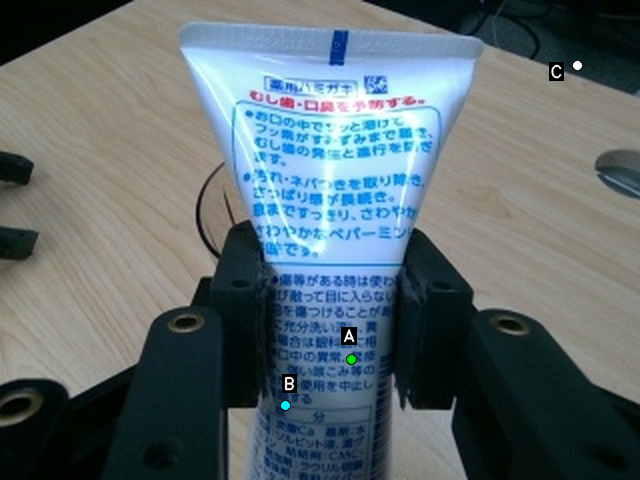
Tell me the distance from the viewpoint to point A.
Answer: about 8.8 cm
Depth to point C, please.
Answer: about 147.2 cm
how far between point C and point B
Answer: about 172.6 cm
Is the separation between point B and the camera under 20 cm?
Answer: yep
